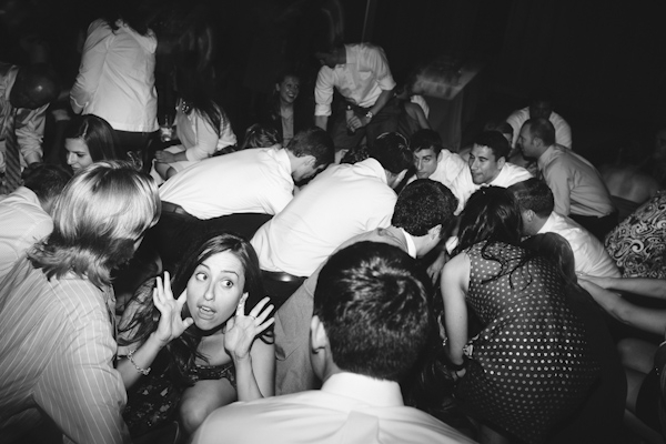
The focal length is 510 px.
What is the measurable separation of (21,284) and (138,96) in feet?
8.11

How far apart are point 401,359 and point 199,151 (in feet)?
9.23

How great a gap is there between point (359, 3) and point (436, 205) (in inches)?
232

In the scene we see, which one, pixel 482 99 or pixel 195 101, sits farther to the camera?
pixel 482 99

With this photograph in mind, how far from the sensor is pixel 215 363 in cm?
204

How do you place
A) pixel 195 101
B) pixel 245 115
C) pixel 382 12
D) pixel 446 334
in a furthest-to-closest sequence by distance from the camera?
pixel 382 12 → pixel 245 115 → pixel 195 101 → pixel 446 334

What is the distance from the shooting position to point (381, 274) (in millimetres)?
1216

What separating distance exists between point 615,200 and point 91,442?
4.77 meters

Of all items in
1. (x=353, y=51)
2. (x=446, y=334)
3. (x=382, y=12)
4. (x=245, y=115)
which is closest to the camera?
(x=446, y=334)

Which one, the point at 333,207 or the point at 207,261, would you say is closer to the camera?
the point at 207,261

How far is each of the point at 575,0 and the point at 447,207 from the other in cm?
916

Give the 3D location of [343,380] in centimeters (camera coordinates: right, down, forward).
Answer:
(2, 35, 112)

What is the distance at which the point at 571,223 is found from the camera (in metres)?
2.99

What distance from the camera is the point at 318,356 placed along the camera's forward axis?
4.16 ft

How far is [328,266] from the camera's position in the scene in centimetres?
129

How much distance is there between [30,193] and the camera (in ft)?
6.78

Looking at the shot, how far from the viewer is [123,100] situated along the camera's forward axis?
358cm

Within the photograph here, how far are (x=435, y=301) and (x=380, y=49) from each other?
3.29 meters

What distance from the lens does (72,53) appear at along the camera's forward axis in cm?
491

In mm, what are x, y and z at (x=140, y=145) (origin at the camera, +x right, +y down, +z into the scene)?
(-1452, -573, 3877)

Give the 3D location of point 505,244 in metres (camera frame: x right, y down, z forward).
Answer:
(0.68, 0.09, 2.04)

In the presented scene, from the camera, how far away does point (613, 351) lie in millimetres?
2076
